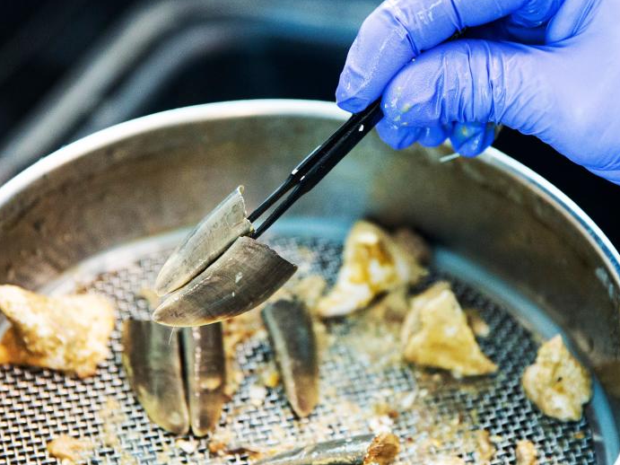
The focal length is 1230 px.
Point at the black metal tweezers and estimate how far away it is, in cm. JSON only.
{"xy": [317, 166], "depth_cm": 34.1}
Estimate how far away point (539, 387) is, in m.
0.368
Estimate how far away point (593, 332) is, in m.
0.379
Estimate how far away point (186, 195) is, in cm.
41.4
